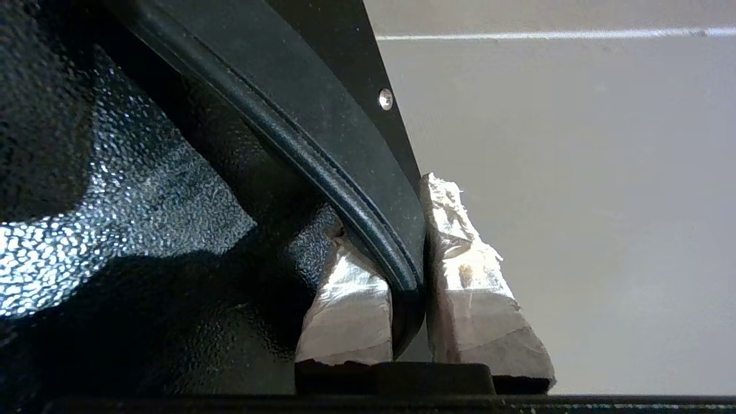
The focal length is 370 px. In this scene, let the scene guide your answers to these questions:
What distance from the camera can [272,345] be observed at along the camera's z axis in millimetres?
120

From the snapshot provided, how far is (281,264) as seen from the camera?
120mm
